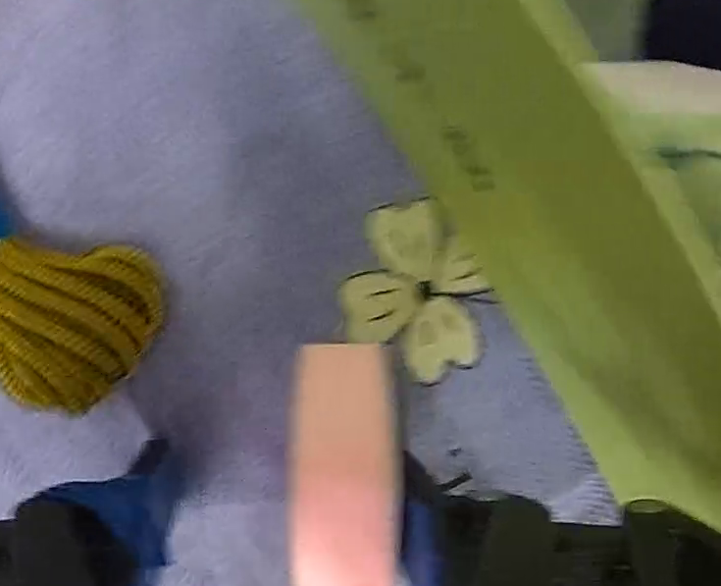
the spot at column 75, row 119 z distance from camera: 14.5 cm.
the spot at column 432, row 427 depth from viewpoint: 16.0 cm.
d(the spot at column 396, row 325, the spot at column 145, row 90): 7.4 cm.
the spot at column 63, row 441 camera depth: 14.9 cm.
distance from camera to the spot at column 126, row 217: 14.8 cm.
